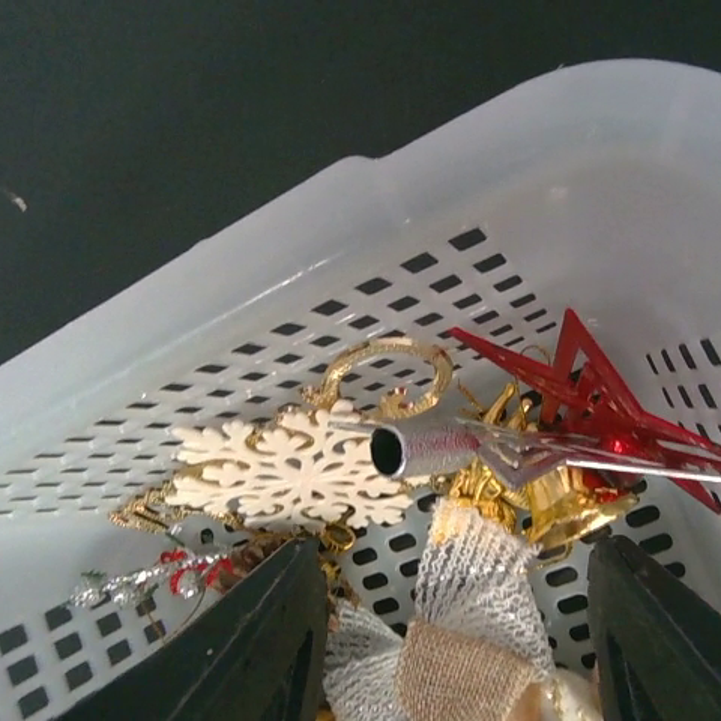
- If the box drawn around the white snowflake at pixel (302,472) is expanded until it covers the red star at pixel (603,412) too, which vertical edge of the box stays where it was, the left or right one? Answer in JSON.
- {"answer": "left"}
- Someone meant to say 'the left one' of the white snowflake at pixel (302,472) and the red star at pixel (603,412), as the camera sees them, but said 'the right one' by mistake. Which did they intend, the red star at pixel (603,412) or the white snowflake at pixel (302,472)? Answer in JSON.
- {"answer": "the white snowflake"}
